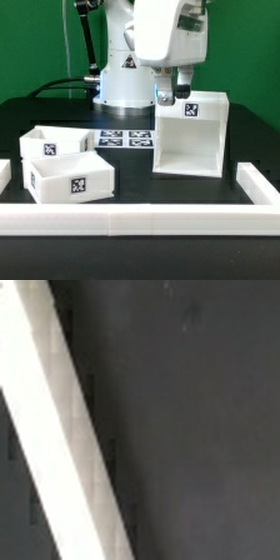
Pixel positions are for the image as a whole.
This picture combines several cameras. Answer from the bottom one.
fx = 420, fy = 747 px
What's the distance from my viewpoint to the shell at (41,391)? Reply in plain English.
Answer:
From the viewpoint of this photo, the shell at (41,391) is 201 mm away.
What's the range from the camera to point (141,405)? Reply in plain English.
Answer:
The z-distance from the camera to point (141,405) is 227 mm.
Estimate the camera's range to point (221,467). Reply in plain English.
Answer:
Point (221,467) has a depth from the camera of 228 mm.
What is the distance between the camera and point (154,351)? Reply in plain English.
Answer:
The depth of point (154,351) is 220 mm.
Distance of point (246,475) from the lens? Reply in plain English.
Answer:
Point (246,475) appears at a camera distance of 227 mm.
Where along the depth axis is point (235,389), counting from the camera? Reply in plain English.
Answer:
Relative to the camera, point (235,389) sits at a depth of 217 mm.
